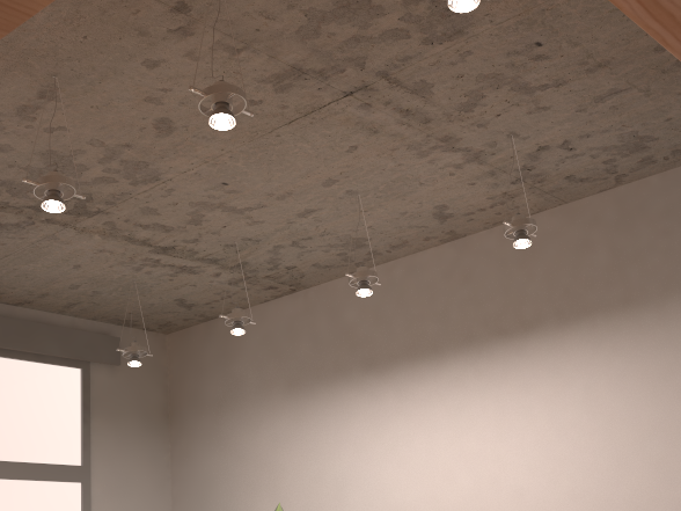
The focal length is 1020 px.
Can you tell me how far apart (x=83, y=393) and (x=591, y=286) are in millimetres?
3150

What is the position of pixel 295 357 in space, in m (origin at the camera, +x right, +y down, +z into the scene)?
(-0.26, 0.59, 5.94)

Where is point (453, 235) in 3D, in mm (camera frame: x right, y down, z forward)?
(579, -99, 5260)

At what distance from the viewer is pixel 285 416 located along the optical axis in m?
5.90

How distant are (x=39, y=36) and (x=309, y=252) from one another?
2.27 meters

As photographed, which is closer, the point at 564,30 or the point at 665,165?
the point at 564,30

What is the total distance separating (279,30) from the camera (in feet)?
11.1

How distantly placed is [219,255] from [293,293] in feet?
2.65

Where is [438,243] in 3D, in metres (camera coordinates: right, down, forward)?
(0.51, -0.06, 5.37)

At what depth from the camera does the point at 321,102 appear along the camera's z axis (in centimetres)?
384

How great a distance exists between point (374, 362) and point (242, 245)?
38.0 inches

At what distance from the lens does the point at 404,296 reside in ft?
18.0

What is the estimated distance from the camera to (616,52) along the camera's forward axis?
141 inches

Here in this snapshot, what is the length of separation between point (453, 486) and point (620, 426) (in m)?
0.96

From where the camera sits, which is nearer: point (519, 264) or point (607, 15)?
point (607, 15)

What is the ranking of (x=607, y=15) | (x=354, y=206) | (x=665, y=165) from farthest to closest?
(x=354, y=206), (x=665, y=165), (x=607, y=15)

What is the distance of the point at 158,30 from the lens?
3347 mm

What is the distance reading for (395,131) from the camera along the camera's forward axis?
13.4 feet

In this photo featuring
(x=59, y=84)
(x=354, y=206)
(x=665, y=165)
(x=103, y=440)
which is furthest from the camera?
(x=103, y=440)

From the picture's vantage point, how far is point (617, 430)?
14.6 feet

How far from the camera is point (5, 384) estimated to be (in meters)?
5.82

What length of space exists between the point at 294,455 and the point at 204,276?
1.14 m
